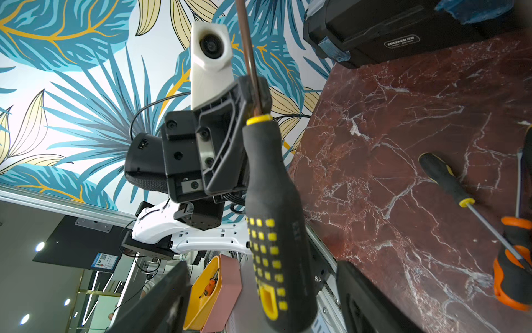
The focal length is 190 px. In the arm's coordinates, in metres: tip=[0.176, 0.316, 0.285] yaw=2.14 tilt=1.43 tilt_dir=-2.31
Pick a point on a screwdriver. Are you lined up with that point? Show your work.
Screwdriver: pixel (274, 209)
Spot straight below the gripper: (510, 325)
Offset right in the picture ≈ 0.033 m, after correcting for the viewing angle (in raw pixels, the point is left of the landing spot)
Offset up in the picture ≈ 0.011 m
Picture right, in the arm's axes = (cos(yaw), sin(yaw)) = (cos(2.14), sin(2.14)) = (-0.539, 0.842)
Picture up, in the arm's axes = (-sin(yaw), cos(yaw)) = (-0.842, -0.539)
Move = offset right × picture right + offset up × picture up = 0.033 × (-0.539, 0.842) + 0.011 × (-0.842, -0.539) = (-0.027, 0.022) m
Goal = tip + move = (0.176, 0.316) + (-0.027, 0.022) = (0.149, 0.338) m
Length of the move = √((-0.027)² + 0.022²) = 0.035 m
Lined up (within 0.02 m)? 0.035 ≥ 0.02, so no
